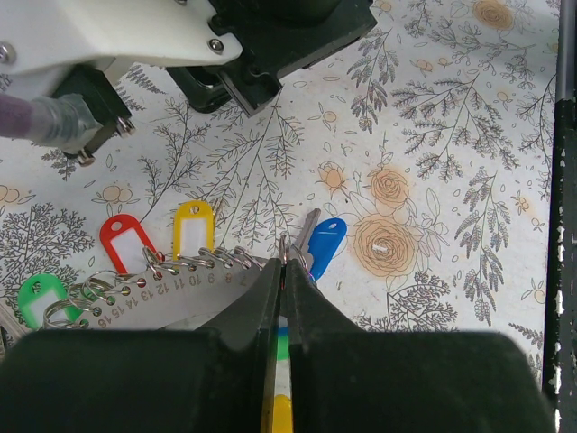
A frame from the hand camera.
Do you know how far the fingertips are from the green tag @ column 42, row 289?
125 millimeters
